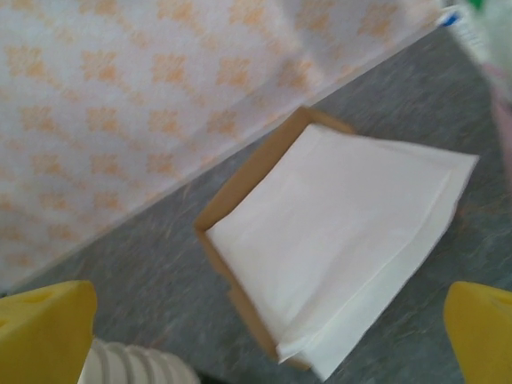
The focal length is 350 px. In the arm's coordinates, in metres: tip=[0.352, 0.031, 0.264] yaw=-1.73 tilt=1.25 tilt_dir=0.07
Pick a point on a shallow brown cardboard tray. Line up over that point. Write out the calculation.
Shallow brown cardboard tray: at (273, 148)
Where the gripper would land: below the image
Offset right in the image ≈ -0.127 m
Offset up in the image ≈ 0.286 m
Image right, in the arm's axes = (cos(yaw), sin(yaw)) = (cos(-1.73), sin(-1.73)) = (-0.159, -0.987)
Image up, in the arm's axes = (-sin(yaw), cos(yaw)) = (0.987, -0.159)
Move = offset right · image right + offset up · image up = -0.127 · (-0.159, -0.987) + 0.286 · (0.987, -0.159) = (0.302, 0.080) m
New position = tip + move = (0.352, 0.031) + (0.302, 0.080) = (0.654, 0.111) m
Distance to move = √(0.302² + 0.080²) = 0.312 m
Lined up before moving (within 0.02 m)? 0.312 ≥ 0.02, so no
